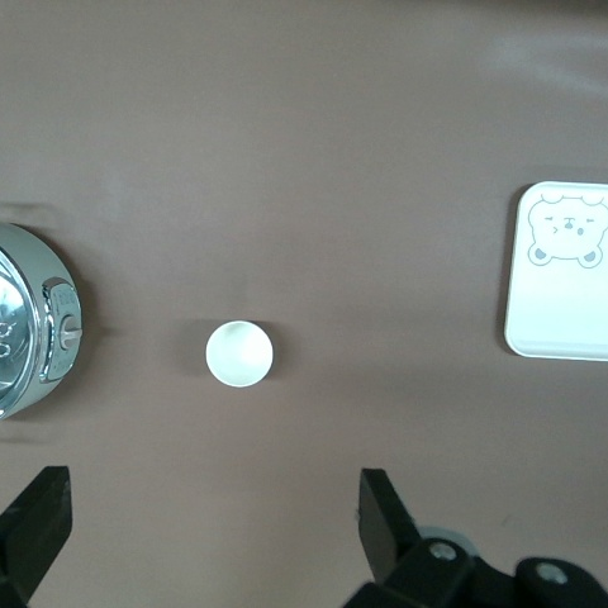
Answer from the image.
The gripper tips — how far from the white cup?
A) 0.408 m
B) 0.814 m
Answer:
A)
